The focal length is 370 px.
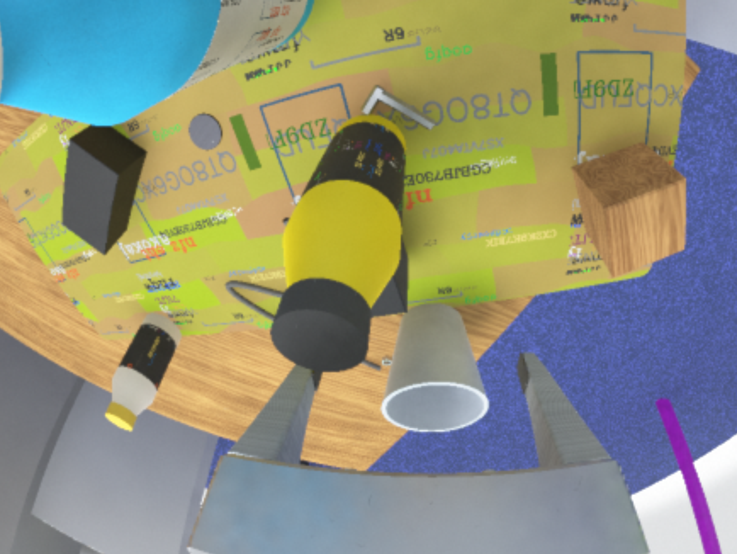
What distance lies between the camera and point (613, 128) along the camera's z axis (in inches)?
7.29

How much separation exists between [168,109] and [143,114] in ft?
0.079

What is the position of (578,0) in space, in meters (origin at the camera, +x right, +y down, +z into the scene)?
(0.109, -0.153, 0.139)

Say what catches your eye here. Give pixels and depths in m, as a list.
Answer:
- block [101,184]: 0.210 m
- bottle [342,247]: 0.119 m
- cup [428,362]: 0.247 m
- hex key [398,106]: 0.194 m
- cube [632,206]: 0.162 m
- coin [206,131]: 0.218 m

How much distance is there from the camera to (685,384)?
1533 mm

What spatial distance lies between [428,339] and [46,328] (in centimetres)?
58.5

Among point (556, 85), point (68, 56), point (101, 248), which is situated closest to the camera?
point (68, 56)

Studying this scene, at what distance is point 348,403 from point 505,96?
36.8 centimetres

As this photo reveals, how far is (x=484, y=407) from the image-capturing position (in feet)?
0.823

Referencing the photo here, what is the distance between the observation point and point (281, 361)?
1.254ft

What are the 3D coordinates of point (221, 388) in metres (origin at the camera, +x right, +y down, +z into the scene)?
(-0.192, 0.143, 0.443)

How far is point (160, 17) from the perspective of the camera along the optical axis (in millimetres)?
64

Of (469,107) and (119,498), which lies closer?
(469,107)

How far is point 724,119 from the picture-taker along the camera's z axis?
2.087 ft

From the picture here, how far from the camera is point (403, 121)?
20.5 centimetres

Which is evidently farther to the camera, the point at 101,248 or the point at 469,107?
the point at 101,248

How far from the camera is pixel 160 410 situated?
53.5 cm

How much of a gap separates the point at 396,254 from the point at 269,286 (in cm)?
19.5
